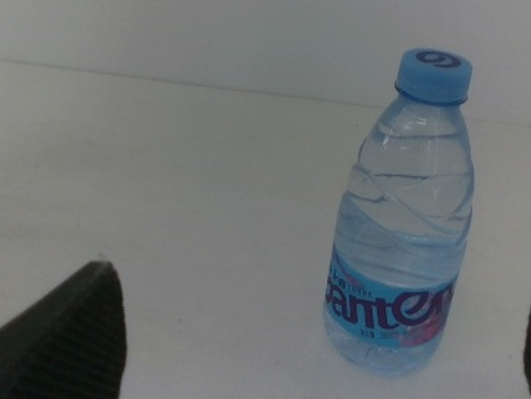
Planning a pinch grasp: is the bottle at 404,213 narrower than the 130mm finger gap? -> Yes
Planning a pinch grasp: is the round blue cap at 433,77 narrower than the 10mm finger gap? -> No
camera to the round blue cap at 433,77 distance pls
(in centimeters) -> The camera is 28.0cm from the round blue cap at 433,77.
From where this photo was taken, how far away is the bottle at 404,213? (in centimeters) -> About 30.4cm from the camera.
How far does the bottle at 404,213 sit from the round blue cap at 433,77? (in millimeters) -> About 66mm.
